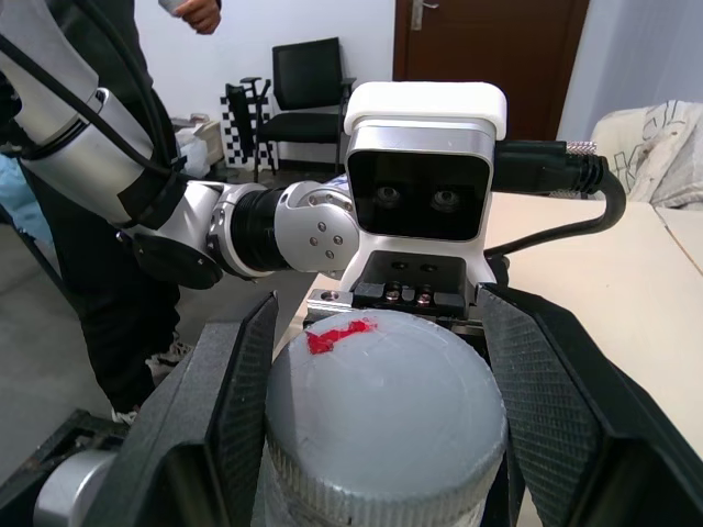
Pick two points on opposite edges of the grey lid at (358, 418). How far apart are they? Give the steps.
Real size ≈ 4.4 cm
Edge pixels: (266, 418), (505, 418)
Size in pixels = 505 - 266 = 239 px
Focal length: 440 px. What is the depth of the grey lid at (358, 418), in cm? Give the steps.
Depth = focal length * real size / size in pixels = 440 * 4.4 / 239 = 8.1 cm
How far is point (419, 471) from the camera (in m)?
0.071
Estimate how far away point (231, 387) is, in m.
0.066
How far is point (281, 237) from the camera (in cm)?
27.2
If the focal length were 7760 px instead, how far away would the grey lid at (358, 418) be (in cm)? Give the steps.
Depth = focal length * real size / size in pixels = 7760 * 4.4 / 239 = 142.9 cm
